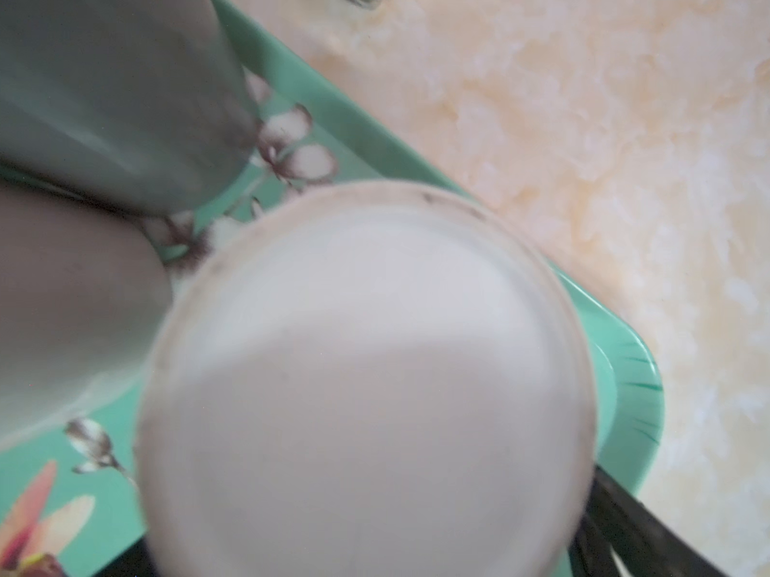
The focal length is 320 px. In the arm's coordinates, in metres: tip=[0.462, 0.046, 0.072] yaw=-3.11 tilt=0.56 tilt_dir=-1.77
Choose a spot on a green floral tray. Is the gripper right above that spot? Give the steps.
Green floral tray: at (46, 501)
Where the gripper would land: (383, 400)
Gap right in the image: about -0.132 m
Gap up in the image: about -0.029 m
Image right, in the arm's axes = (cos(yaw), sin(yaw)) = (cos(-3.11), sin(-3.11)) = (-1.000, -0.032)
Image up, in the arm's axes = (-sin(yaw), cos(yaw)) = (0.032, -1.000)
Move = gap right * image right + gap up * image up = -0.132 * (-1.000, -0.032) + (-0.029) * (0.032, -1.000) = (0.131, 0.033) m
New position = tip + move = (0.462, 0.046) + (0.131, 0.033) = (0.593, 0.079) m
Length of the move = sqrt(0.131^2 + 0.033^2) = 0.135 m
Lined up (within 0.02 m)? 0.135 >= 0.02, so no
